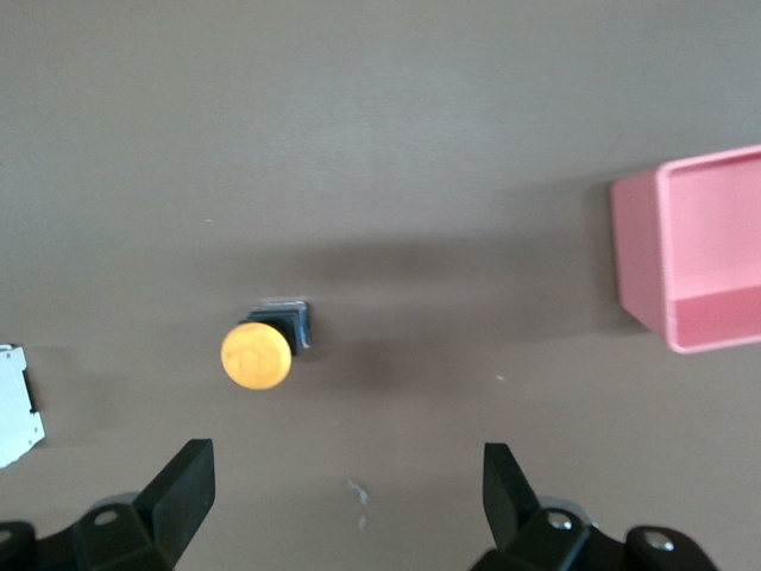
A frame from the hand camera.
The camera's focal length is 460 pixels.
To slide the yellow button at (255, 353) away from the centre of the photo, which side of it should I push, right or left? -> Right
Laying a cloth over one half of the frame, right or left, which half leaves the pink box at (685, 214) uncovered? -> Left
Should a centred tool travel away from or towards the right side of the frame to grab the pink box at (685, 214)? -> Towards
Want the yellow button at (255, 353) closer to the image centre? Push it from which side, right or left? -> Left
